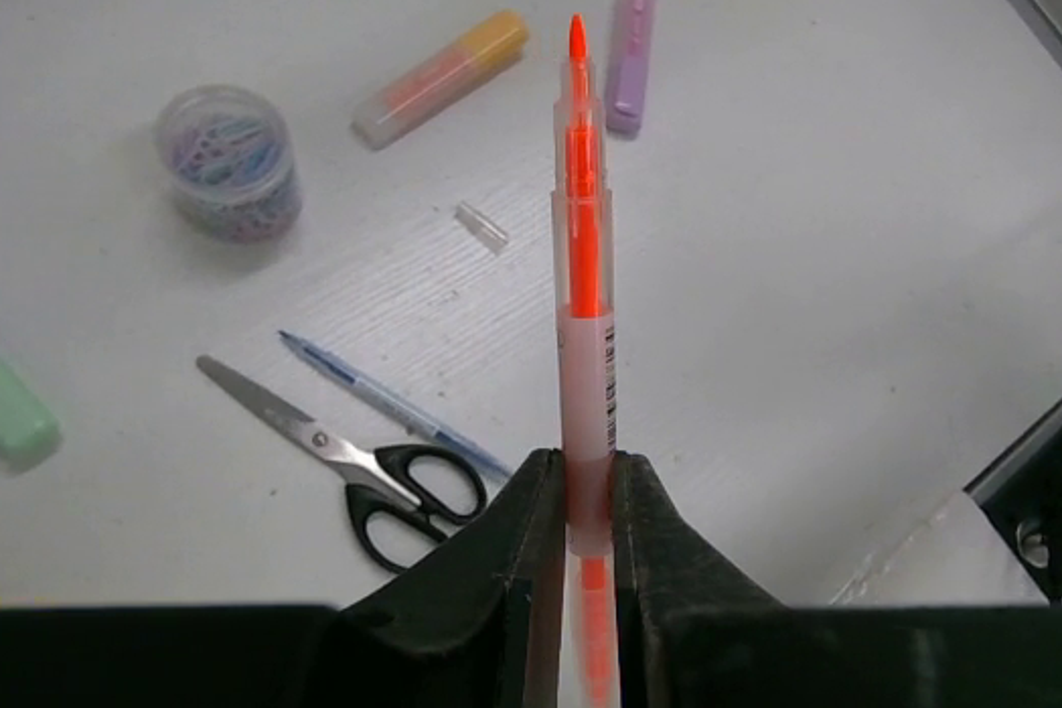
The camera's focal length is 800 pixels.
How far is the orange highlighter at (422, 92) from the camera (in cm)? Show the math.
True span ≈ 12.0 cm
Edges: (359, 135), (526, 23)
Span in the image = sqrt((526 - 359)^2 + (135 - 23)^2) = 201 px
Depth = focal length * true span / span in the image = 800 * 12.0 / 201 = 47.8 cm
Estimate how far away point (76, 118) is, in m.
0.40
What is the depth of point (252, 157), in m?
0.37
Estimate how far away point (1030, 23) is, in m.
0.63
